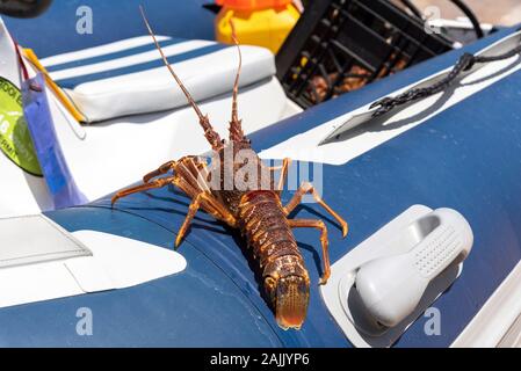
distance from the spiny lobster at <248, 208> to the white plastic handle at <413, 267> is roughly 22 cm
In this image, the depth of the white plastic handle at <413, 267> is roughly 138 cm.
The physical length of the spiny lobster at <248, 208> comes to roughly 43 cm.
Relative to the camera, the spiny lobster at <248, 208> sits at a depth of 140 cm.
